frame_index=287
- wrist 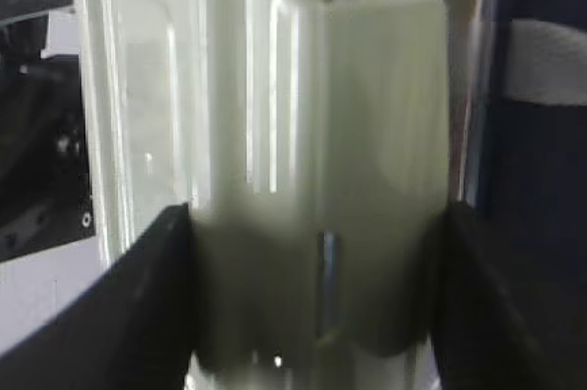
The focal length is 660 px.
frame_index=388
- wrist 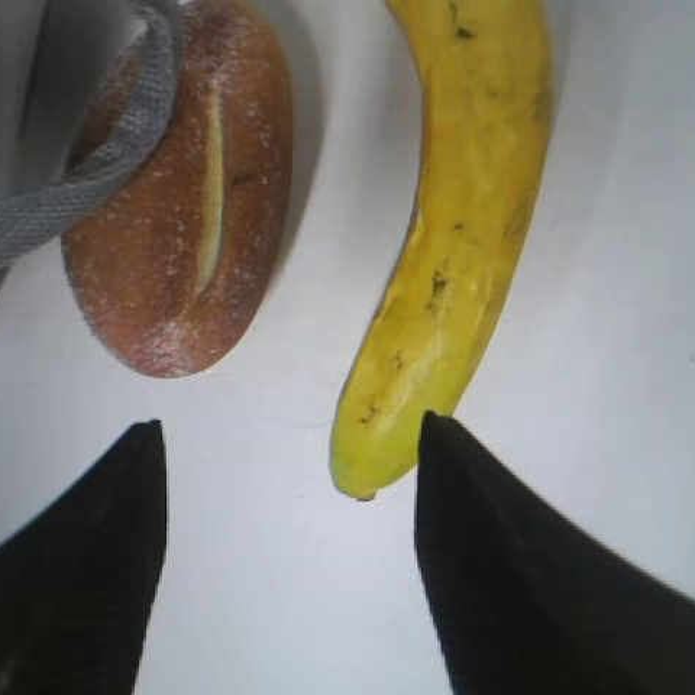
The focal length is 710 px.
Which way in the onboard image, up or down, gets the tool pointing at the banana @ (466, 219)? Go up.
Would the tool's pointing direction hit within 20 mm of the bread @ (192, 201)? No
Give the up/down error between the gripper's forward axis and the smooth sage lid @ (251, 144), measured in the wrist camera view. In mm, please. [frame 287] Roughly 28 mm up.
